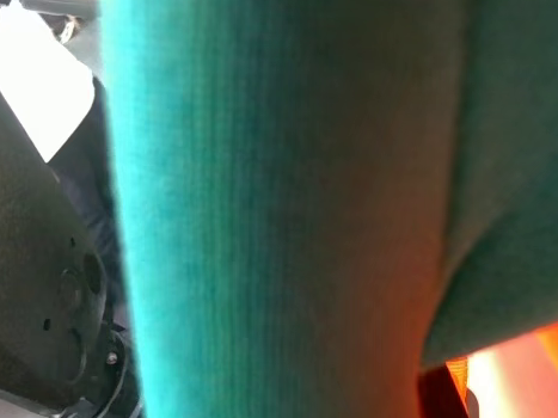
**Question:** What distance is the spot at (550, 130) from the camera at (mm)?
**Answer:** The z-distance from the camera to the spot at (550, 130) is 74 mm.

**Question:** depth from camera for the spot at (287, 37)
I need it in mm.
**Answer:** The spot at (287, 37) sits 57 mm from the camera.

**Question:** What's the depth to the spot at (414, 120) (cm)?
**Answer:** The camera is separated from the spot at (414, 120) by 6.6 cm.

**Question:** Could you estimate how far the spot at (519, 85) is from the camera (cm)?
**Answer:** From the viewpoint of this photo, the spot at (519, 85) is 7.1 cm away.

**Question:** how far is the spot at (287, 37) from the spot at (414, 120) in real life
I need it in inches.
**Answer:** A string stretched from the spot at (414, 120) to the spot at (287, 37) would measure 0.8 in.

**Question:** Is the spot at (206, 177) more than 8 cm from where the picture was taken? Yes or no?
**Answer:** No.

